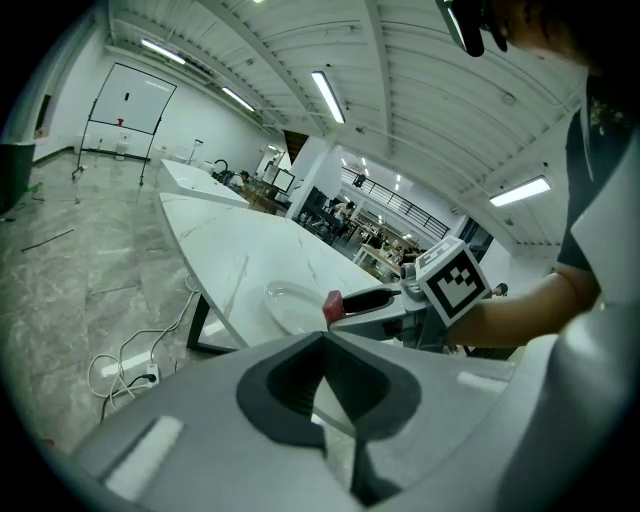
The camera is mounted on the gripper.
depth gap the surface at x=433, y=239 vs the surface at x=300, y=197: 0.91 m.
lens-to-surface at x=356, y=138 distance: 3.12 m.
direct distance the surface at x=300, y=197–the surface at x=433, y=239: 4.84 m.
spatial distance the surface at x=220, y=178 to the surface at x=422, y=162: 3.82 m.
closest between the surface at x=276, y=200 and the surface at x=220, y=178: The surface at x=220, y=178.
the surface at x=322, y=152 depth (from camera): 3.51 m.
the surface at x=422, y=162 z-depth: 2.61 m.
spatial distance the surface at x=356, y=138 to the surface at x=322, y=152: 0.94 m.
